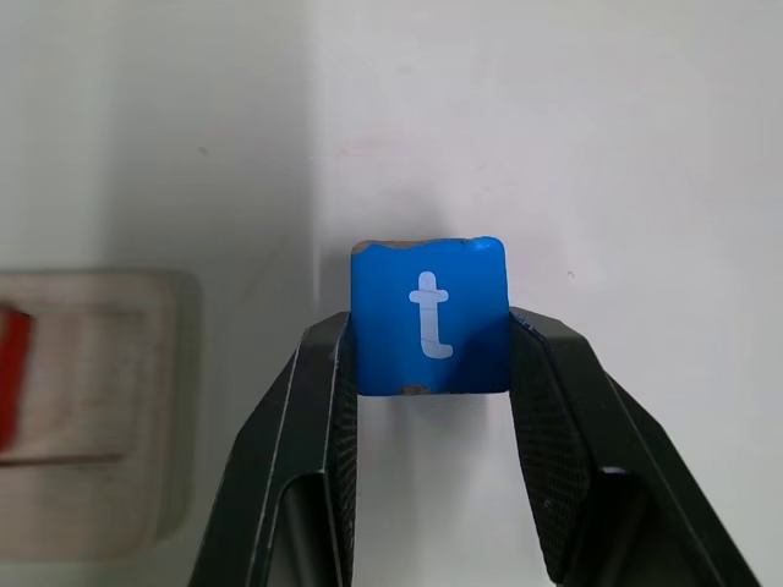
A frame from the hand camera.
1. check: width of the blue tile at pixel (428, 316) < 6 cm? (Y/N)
Y
